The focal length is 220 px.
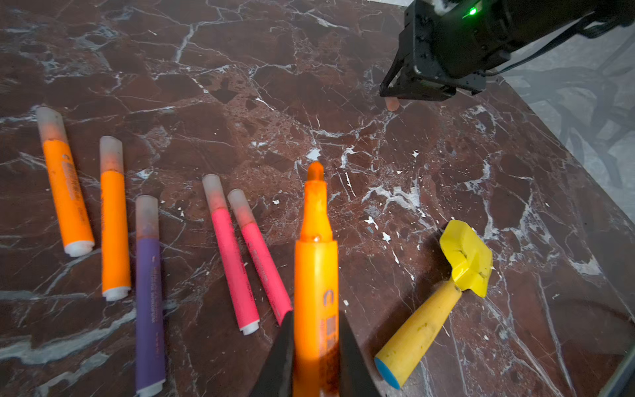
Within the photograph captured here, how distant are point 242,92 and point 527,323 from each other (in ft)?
1.388

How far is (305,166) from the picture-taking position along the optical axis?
0.858ft

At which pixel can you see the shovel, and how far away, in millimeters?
(464, 255), 232 millimeters

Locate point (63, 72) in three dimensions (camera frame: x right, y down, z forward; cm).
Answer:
(-26.2, -12.0, 23.0)

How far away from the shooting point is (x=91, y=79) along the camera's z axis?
0.770 feet

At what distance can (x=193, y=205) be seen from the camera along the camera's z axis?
209mm

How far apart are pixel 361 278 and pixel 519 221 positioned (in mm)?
275

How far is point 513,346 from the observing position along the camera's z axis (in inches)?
9.22

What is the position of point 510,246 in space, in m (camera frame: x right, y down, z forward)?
(0.259, 0.061, 0.297)

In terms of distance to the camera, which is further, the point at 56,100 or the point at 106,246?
the point at 56,100

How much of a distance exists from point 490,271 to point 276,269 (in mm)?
246

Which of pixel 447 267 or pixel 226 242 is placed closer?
pixel 226 242

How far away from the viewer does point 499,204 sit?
0.328m

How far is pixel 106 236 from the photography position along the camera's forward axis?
0.166 metres

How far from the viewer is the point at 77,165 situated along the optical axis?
0.195 metres

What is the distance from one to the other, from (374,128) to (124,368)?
1.122 feet

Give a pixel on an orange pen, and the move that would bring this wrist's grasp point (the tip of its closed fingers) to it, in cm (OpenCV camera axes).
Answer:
[315,265], offset (0.0, -3.2, -2.6)

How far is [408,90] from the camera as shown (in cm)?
23.6

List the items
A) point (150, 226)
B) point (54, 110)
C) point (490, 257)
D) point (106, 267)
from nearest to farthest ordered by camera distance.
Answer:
point (106, 267)
point (150, 226)
point (54, 110)
point (490, 257)
